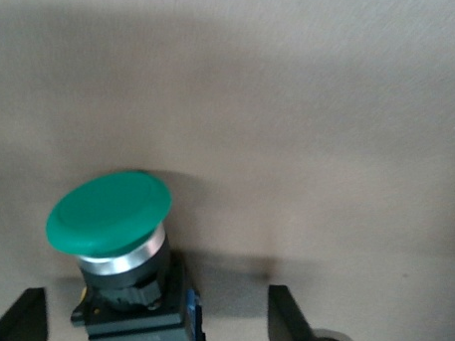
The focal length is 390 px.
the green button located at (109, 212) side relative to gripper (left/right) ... left
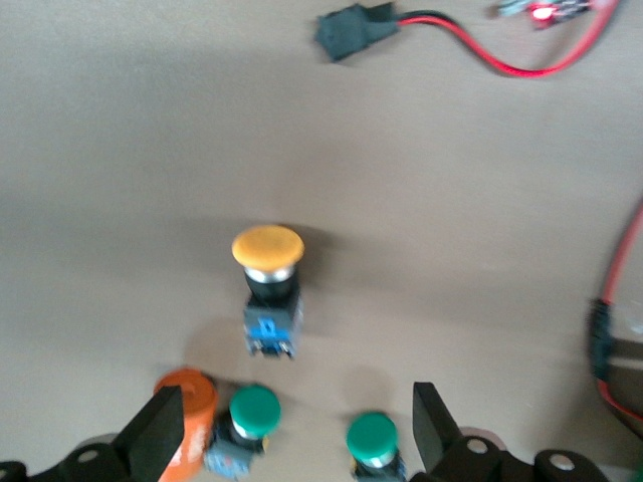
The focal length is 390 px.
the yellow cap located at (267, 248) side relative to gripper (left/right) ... left
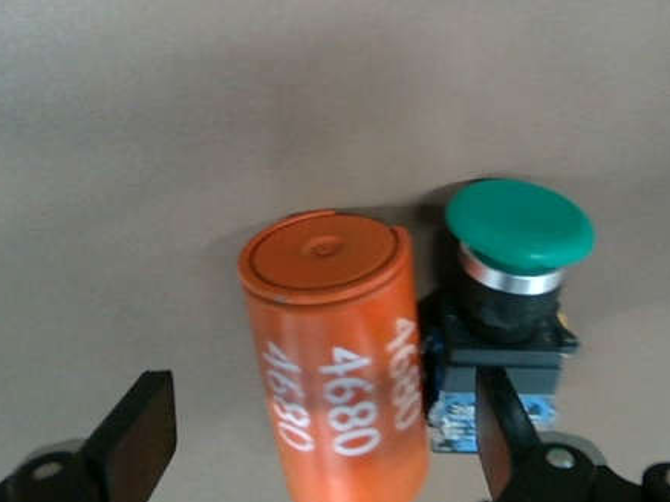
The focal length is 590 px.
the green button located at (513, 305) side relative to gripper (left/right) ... right
